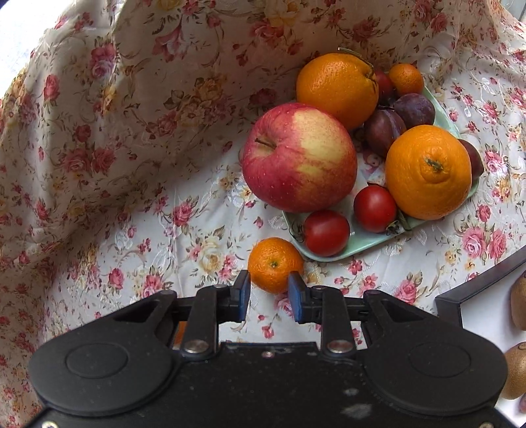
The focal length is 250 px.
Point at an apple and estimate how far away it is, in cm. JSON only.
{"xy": [298, 164], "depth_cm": 13.1}
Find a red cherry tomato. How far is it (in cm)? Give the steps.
Position in the image: (325, 229)
Endpoints: (303, 233), (349, 233)
Size in the image = 349 - 303 = 46 px
Real size ≈ 3.3 cm
Distance = focal length * real size / size in the image = 250 * 3.3 / 46 = 17.9 cm
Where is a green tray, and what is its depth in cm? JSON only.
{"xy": [362, 239], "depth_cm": 17.7}
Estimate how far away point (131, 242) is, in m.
0.226
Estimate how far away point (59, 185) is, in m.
0.166
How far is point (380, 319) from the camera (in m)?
0.068
